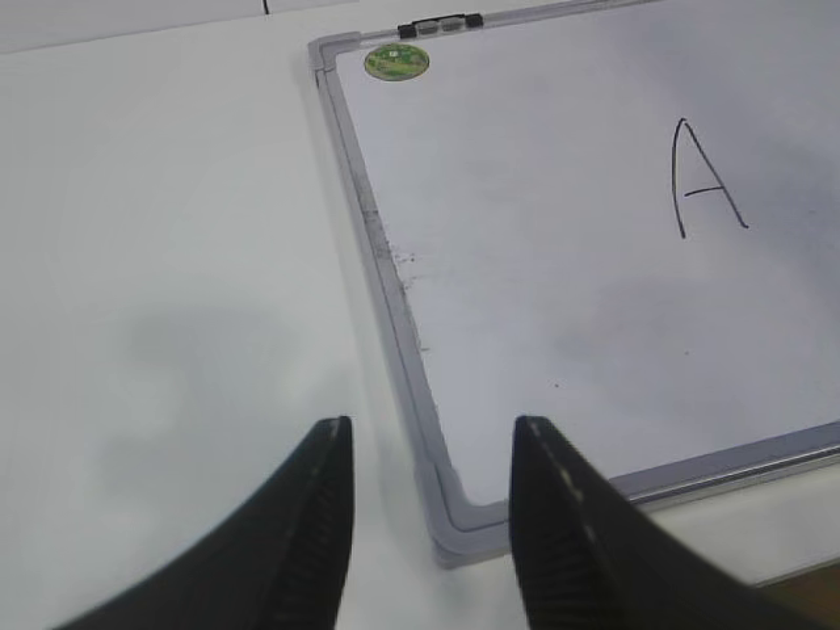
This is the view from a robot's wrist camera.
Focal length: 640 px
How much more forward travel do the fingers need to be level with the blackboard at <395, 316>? approx. 24.8 cm
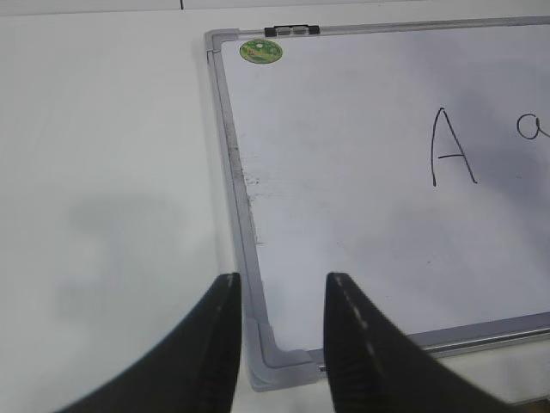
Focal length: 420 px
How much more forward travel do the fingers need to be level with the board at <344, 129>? approx. 34.8 cm
